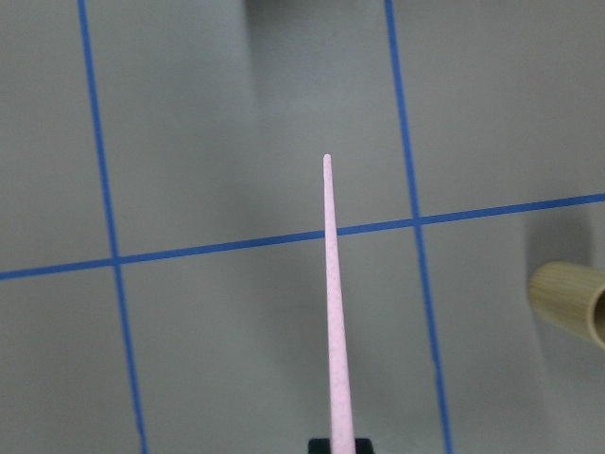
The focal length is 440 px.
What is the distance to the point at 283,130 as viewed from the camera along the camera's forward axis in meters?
0.568

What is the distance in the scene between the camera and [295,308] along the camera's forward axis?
57.2 cm

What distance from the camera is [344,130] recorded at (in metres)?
0.565

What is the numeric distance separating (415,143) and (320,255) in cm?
18.9

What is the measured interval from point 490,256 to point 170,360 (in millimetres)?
439

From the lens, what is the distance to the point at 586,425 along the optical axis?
0.562m

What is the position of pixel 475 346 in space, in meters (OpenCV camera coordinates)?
(0.223, 0.157, 0.566)

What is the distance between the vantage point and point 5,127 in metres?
0.582

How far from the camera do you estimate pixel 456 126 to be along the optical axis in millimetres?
560

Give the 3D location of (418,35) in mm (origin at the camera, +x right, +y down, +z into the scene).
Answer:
(147, -244, 560)

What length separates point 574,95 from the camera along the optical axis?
555 mm

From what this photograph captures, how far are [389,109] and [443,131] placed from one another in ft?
0.246

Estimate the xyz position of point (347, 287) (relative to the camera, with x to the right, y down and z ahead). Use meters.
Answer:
(0.057, 0.080, 0.569)

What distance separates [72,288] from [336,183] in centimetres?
37.7

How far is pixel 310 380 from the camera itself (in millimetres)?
574

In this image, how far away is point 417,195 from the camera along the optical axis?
564mm

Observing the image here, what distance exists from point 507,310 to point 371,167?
254 mm

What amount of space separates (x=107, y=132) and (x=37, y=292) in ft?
0.767
